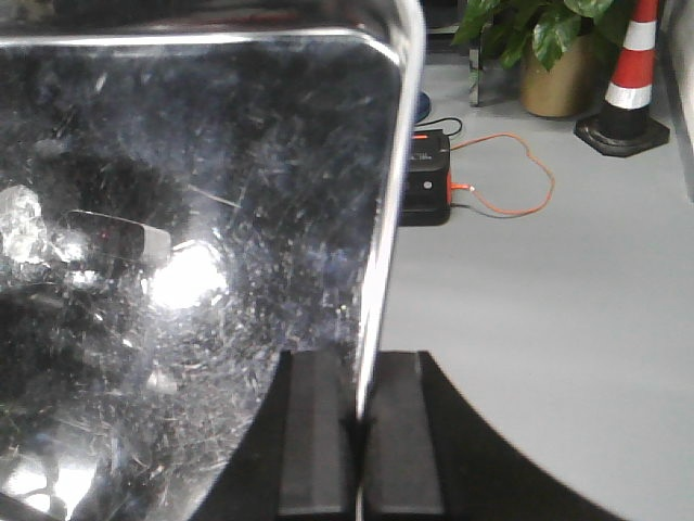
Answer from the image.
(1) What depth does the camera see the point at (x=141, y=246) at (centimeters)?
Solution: 20.1 centimetres
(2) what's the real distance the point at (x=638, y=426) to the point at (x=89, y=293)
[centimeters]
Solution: 124.5 centimetres
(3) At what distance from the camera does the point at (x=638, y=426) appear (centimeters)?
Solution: 115.1 centimetres
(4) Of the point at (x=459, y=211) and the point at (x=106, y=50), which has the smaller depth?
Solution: the point at (x=106, y=50)
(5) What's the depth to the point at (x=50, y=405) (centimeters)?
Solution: 18.5 centimetres
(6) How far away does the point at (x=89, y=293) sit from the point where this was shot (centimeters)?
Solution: 19.9 centimetres
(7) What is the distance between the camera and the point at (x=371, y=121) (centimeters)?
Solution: 18.3 centimetres
